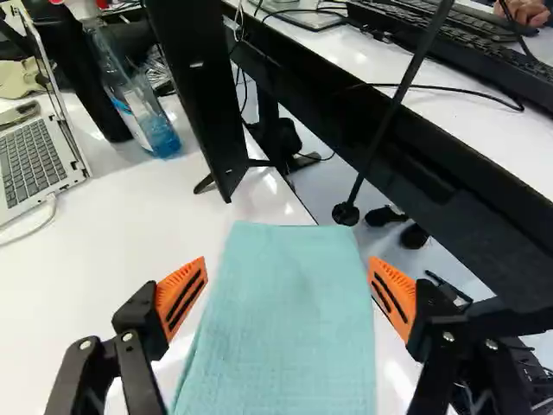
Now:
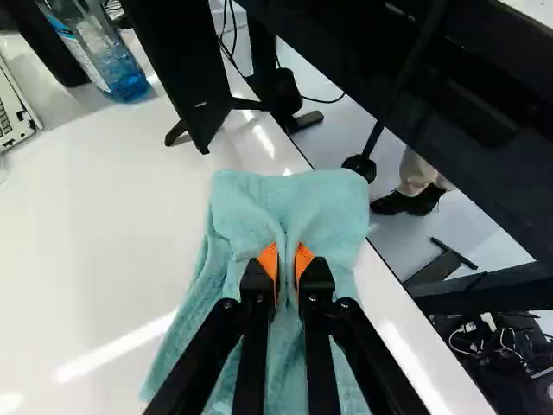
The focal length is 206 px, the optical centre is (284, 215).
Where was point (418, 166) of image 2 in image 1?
hidden
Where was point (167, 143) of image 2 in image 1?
[195, 192]
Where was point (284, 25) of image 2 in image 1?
[286, 100]
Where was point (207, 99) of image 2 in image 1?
[233, 165]
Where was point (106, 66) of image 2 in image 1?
[152, 133]
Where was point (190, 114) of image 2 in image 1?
[220, 176]
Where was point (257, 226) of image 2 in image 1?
[266, 258]
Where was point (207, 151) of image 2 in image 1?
[230, 201]
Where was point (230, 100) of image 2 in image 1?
[247, 161]
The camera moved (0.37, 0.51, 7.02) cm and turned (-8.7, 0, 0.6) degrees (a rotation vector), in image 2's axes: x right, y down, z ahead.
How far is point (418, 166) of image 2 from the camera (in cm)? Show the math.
In image 1: hidden, so can't triangulate
Estimated depth ≈ 78.0 cm
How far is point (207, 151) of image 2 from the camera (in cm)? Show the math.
In image 1: (230, 201)
Lens distortion: small
Without the rotation = (230, 201) rotated by (8.7, 0, -0.6) degrees = (228, 170)
Parallax in x = 228 - 207 = 21 px
Pixels from centre = 228 - 284 = -56 px
Depth = (focal length × move right - pixels from centre × move ahead) / parallax = (206 × 0.37 - (-56) × 7.02) / 21 = (76.22 - (-393.12)) / 21 = 469.34 / 21 = 22.3 cm
